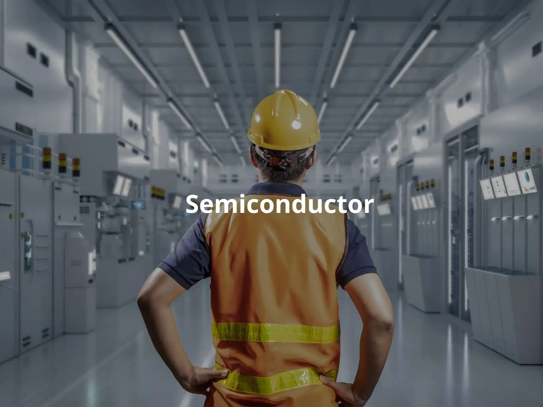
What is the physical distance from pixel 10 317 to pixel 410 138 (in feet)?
47.5

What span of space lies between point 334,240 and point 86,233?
341 inches

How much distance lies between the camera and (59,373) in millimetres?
5355

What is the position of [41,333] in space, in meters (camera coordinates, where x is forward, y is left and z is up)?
(6.78, 3.09, -1.75)

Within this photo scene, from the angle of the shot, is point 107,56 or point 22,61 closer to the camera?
point 22,61

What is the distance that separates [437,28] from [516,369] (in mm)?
6583

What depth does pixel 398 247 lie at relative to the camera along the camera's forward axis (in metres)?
12.7

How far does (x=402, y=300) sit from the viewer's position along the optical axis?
11.0 metres

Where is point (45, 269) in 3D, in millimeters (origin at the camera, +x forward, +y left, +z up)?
(6975, 3117, -910)

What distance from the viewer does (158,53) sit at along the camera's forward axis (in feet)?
39.9

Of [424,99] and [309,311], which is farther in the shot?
[424,99]

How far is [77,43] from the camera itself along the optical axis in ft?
35.2

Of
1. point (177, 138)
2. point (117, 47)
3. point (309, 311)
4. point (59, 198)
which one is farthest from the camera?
point (177, 138)

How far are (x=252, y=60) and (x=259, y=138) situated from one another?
11911 millimetres

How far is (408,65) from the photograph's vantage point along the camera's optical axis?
11550mm

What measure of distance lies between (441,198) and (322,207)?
27.4 feet

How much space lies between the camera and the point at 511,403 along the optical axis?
438 cm

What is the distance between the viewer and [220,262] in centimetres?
131

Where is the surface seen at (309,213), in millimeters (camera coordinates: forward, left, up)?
(1291, -99, -25)

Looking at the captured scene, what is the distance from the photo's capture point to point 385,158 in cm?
2197

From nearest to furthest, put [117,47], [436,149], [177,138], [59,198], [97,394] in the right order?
1. [97,394]
2. [59,198]
3. [436,149]
4. [117,47]
5. [177,138]

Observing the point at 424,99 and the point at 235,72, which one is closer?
the point at 235,72

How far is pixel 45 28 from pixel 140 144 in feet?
22.7
